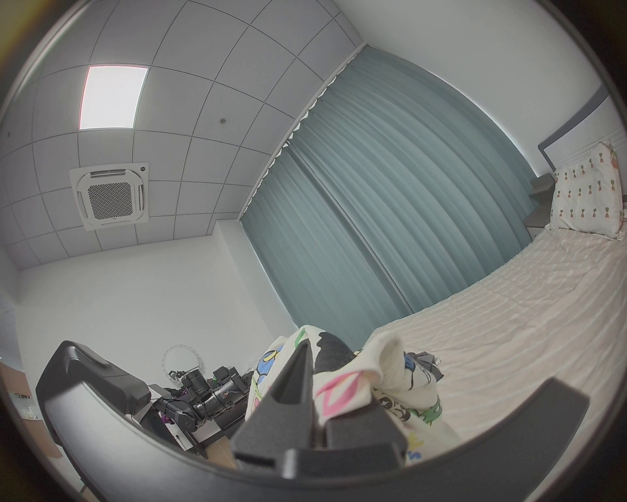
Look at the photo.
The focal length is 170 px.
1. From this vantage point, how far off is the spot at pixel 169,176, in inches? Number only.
58.8
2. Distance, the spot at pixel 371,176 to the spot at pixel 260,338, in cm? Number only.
257.3
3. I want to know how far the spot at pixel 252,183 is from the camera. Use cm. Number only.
247.4
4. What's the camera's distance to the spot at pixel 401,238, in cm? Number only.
144.0
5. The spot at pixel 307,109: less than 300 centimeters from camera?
yes
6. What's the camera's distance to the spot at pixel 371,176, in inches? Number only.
59.4
